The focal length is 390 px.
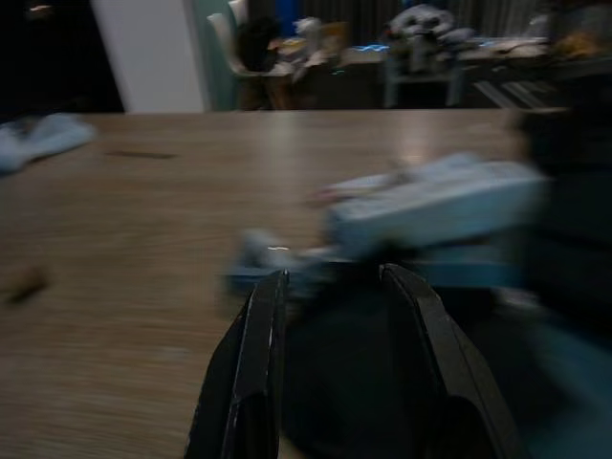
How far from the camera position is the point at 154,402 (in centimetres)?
17.2

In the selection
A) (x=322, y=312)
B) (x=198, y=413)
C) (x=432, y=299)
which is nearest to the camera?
(x=198, y=413)

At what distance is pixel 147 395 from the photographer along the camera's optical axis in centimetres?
17.5

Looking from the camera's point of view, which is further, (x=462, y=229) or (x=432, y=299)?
(x=462, y=229)

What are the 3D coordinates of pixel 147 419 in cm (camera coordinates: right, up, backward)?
(-6.8, -8.3, -16.5)

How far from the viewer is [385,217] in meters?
0.195

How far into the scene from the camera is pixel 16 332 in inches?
8.45

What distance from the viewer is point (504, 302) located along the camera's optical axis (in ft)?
0.606

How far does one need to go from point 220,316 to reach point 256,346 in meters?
0.146

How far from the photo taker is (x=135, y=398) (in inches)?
6.86

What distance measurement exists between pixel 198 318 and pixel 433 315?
0.528ft

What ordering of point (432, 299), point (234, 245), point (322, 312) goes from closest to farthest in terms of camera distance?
point (432, 299) → point (322, 312) → point (234, 245)

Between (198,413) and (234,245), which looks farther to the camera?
(234,245)

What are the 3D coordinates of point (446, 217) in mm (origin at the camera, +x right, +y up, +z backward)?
(70, 3, -198)

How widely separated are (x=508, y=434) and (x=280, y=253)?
0.584 feet

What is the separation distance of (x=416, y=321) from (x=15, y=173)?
48.9 cm

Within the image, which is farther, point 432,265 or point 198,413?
point 432,265

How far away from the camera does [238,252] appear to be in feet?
0.800

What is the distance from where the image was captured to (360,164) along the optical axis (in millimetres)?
386

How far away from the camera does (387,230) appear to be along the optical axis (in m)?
0.198

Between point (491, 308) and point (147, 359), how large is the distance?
16.8 cm

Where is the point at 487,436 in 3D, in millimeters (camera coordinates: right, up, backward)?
(28, -34, -61)
